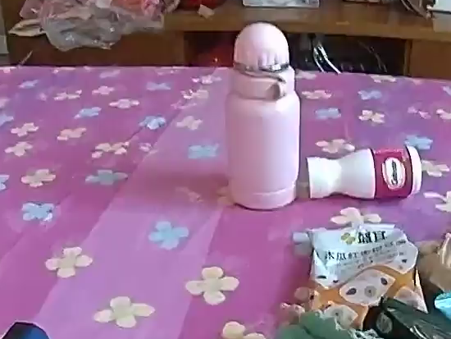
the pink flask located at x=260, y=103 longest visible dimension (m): 0.17
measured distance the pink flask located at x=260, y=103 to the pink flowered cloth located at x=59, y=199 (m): 0.24
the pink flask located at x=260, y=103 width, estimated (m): 0.06
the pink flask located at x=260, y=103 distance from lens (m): 0.43
